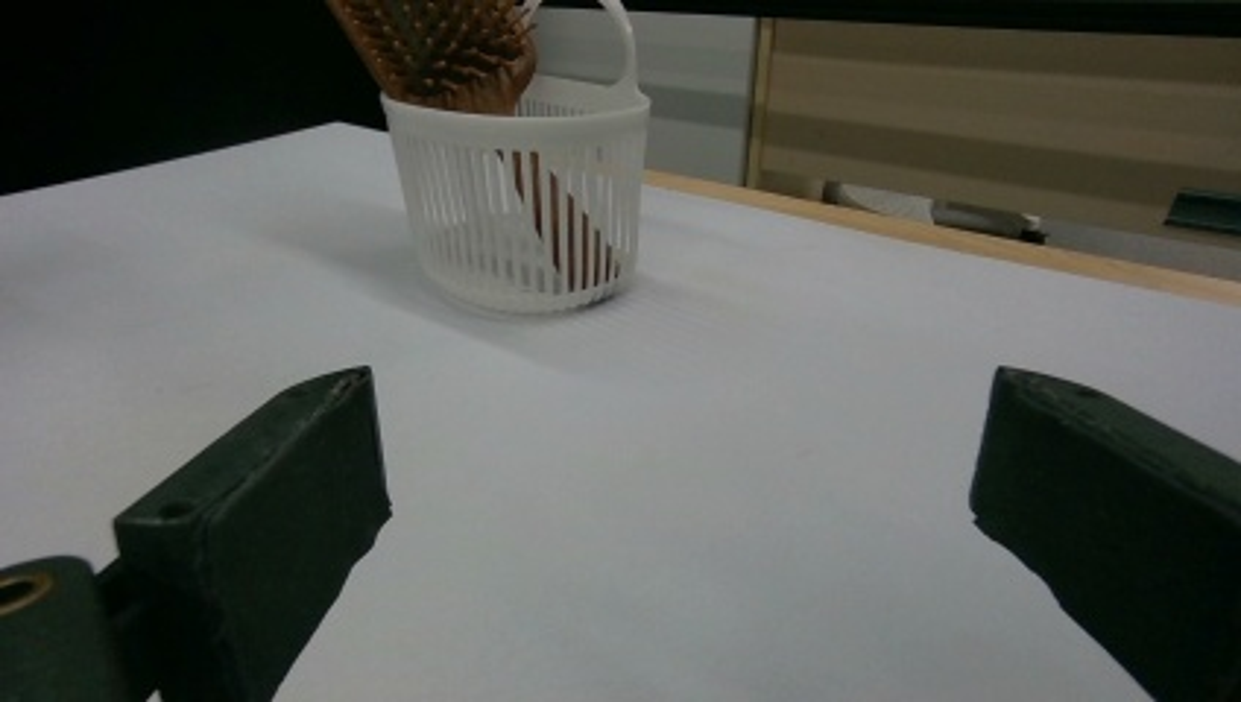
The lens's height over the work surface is 6 inches.
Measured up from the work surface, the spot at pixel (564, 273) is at 1 inch.
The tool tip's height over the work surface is 3 inches.
